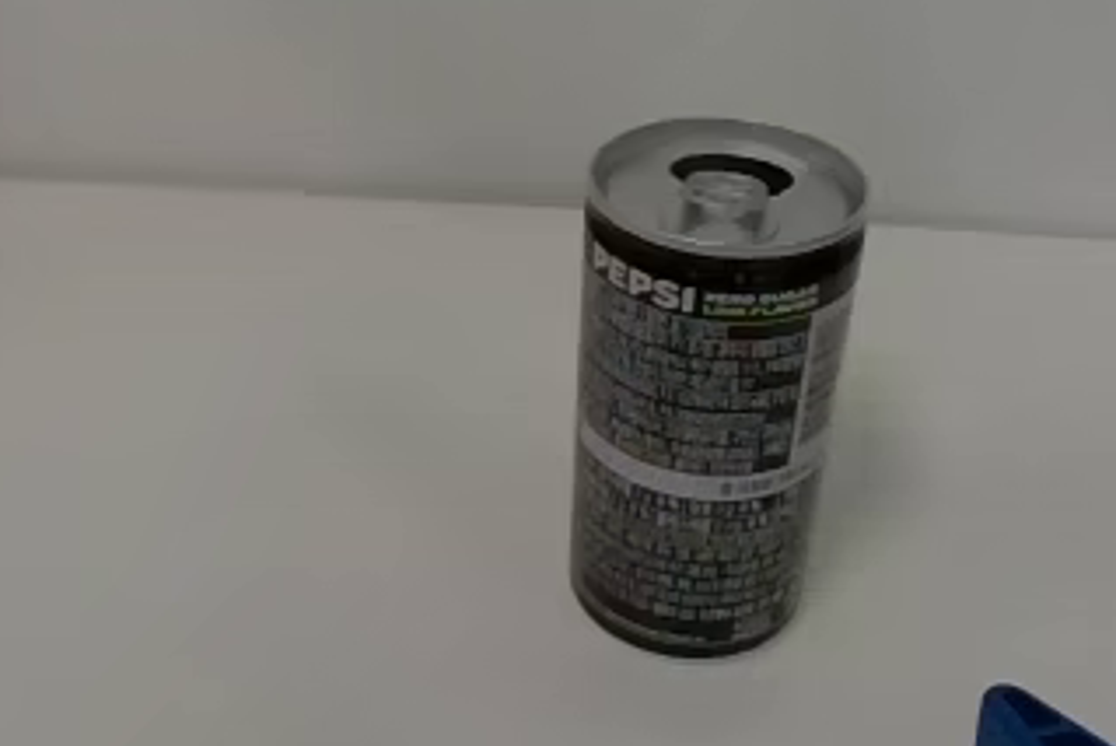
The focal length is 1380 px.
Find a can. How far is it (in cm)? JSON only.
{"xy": [715, 292], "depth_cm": 24.8}
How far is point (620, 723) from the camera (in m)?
0.279
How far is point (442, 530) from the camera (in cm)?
32.8
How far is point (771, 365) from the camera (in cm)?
25.6
